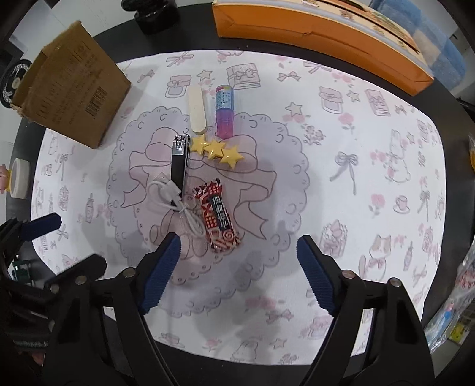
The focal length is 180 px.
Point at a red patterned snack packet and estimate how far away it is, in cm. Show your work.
Position in the image: (223, 237)
Endpoints: (205, 184), (227, 250)
Size in pixels = √((227 − 205)² + (250 − 184)²) = 70 px
Actual size ≈ 6.6 cm
Depth = focal length × actual size ÷ size in pixels = 180 × 6.6 ÷ 70 = 17.0 cm
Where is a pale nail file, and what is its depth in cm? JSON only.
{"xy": [195, 94], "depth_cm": 17.9}
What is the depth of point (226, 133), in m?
0.170
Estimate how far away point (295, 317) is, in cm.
15.6
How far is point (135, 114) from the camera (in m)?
0.191
